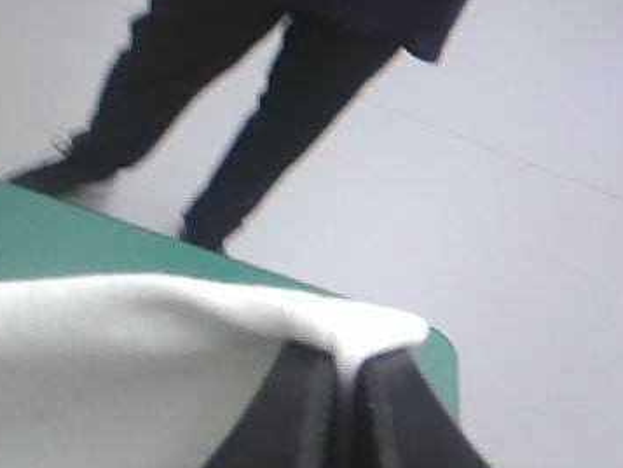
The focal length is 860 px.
Measured from the camera, the spot at pixel 377,400 is 10 cm away.
The distance from the camera to the spot at pixel 465,145 comes out to 257 cm.
Taking depth into account, the spot at pixel 465,145 and the spot at pixel 110,28 are 108 cm apart.
The actual distance between the spot at pixel 527,295 and the spot at pixel 325,170 is close to 60 cm.
The spot at pixel 564,412 and the spot at pixel 377,400 are 197 cm apart.
